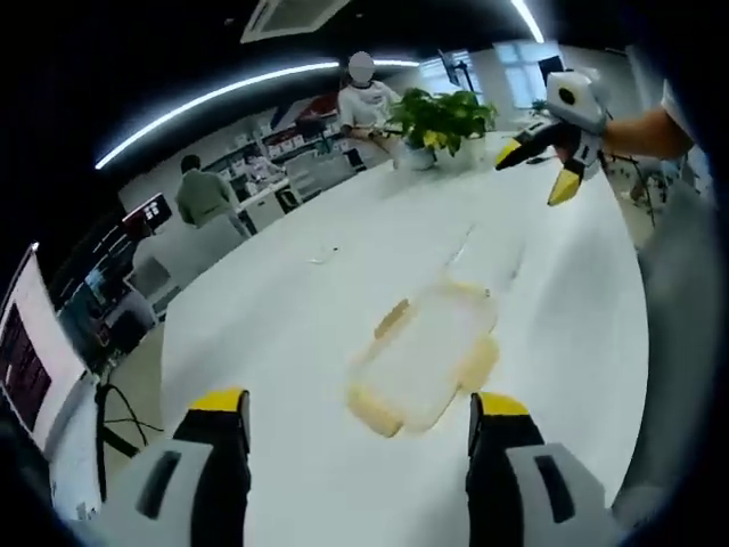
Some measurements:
(1) Tell me if the potted plant @ x=439, y=123 is nearer to the camera than 30cm. Yes or no?
Solution: no
(2) I'm trying to tell which is farther from the camera, the white table @ x=342, y=285 or the point at x=351, y=250.
Solution: point at x=351, y=250
(3) Is the point at x=195, y=107 less than 100cm away from where the picture was taken? Yes or no?
Solution: no
(4) Does the camera see the point at x=212, y=381 at a greater distance than the point at x=444, y=86? Yes or no?
Solution: no
(5) I'd like the distance from the camera to the point at x=269, y=353. Report lengths in cm.
Solution: 33.1
